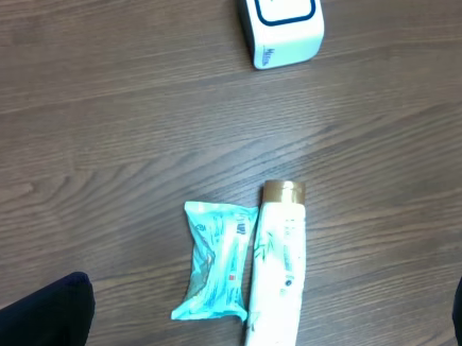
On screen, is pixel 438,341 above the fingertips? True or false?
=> False.
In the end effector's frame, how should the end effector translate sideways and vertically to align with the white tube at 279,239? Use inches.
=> 0.5 in to the right, then 6.1 in down.
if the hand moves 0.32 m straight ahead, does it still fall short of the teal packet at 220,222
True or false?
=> False.
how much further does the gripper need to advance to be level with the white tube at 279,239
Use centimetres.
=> 22.9 cm.
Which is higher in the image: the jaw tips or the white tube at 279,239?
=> The white tube at 279,239.
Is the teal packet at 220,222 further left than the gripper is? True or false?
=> True.
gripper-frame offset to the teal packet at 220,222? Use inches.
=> 2.1 in to the left, then 5.8 in down, then 9.7 in forward.
